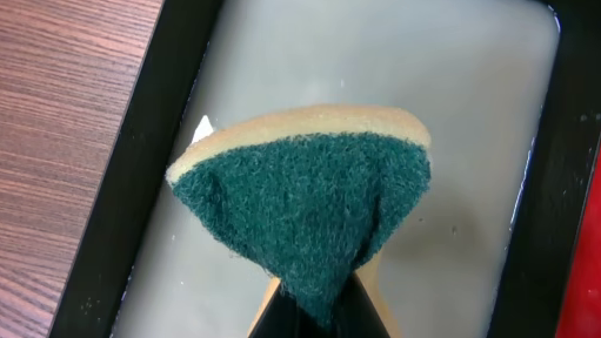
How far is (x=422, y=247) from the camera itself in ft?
0.594

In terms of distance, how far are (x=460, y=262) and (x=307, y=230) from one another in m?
0.130

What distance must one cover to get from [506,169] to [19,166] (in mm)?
250

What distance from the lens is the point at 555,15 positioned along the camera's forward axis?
0.590 feet

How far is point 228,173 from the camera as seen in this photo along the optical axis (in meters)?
0.078

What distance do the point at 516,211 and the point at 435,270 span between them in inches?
1.89

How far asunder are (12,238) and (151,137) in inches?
3.88

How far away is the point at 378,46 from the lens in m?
0.190

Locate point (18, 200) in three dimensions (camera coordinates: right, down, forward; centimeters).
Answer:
(-14.7, 1.6, 20.8)

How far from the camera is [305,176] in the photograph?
0.075 metres

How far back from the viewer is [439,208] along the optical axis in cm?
18.1

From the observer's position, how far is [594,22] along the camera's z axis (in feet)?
0.516

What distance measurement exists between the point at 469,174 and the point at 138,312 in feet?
0.578

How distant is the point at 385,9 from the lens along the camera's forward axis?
191mm

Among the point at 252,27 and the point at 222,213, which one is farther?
the point at 252,27

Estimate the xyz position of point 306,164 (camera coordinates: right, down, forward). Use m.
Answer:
(0.001, -0.001, 0.075)

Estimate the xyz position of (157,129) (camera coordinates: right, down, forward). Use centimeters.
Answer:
(-6.7, -1.9, 18.2)

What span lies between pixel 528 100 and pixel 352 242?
0.151 meters

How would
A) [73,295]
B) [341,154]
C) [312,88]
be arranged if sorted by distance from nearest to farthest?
1. [341,154]
2. [73,295]
3. [312,88]

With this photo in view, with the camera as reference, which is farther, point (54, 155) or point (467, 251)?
point (54, 155)

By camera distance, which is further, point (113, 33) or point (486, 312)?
point (113, 33)

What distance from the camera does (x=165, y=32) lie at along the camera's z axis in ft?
0.550

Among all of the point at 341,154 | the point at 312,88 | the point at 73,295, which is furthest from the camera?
the point at 312,88
